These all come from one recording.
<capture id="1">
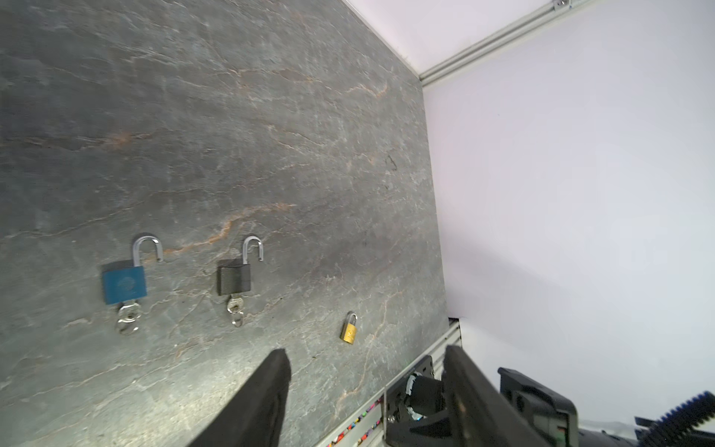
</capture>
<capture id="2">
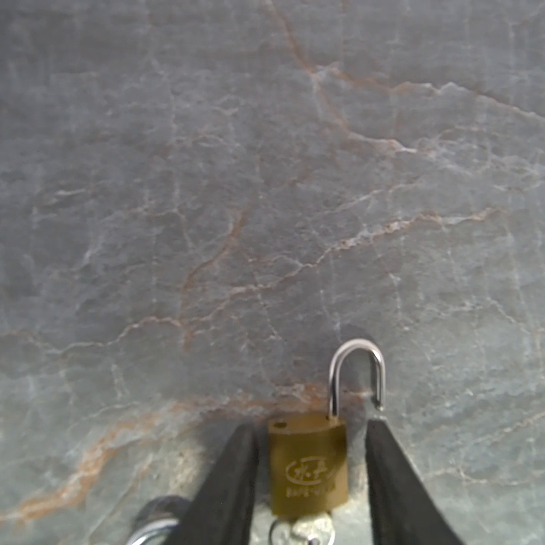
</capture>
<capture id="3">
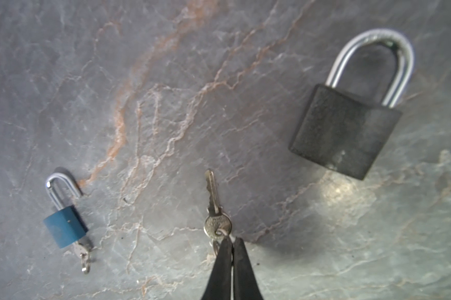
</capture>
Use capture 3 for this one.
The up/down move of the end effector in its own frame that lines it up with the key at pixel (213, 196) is 2 cm up.
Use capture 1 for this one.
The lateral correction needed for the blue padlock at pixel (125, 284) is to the left.
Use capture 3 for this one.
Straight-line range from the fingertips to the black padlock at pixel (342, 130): 8 cm.
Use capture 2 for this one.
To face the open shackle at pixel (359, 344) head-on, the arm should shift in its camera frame up.
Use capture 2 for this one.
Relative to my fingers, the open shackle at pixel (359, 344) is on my right.
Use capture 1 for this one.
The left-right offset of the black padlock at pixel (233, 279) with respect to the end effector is 13 cm left.
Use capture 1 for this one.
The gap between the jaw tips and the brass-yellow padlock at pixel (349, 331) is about 32 cm.
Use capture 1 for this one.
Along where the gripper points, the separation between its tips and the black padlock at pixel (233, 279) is 15 cm.
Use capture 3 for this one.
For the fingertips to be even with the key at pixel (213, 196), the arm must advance 2 cm.
